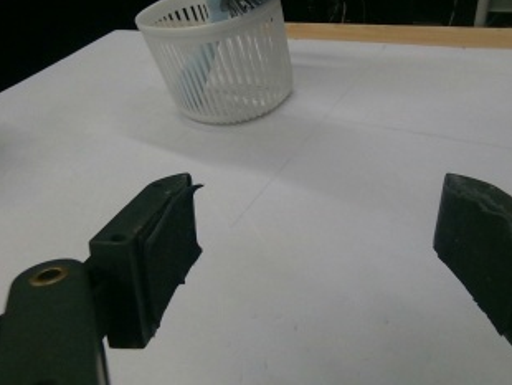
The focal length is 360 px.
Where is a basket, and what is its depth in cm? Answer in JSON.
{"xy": [222, 58], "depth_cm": 28.3}
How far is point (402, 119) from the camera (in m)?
0.290
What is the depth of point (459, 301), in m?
0.174
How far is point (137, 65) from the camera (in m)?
0.494
